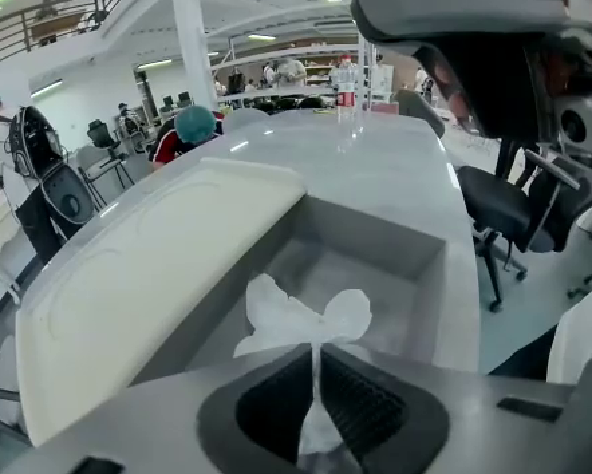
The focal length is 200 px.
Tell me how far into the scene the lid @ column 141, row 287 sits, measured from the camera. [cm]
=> 11 cm
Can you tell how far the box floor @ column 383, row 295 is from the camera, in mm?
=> 171 mm
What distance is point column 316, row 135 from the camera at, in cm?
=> 53 cm
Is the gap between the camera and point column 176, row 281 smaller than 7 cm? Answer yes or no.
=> No
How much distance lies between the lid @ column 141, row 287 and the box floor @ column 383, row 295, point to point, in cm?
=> 19 cm
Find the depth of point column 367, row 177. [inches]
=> 13 in
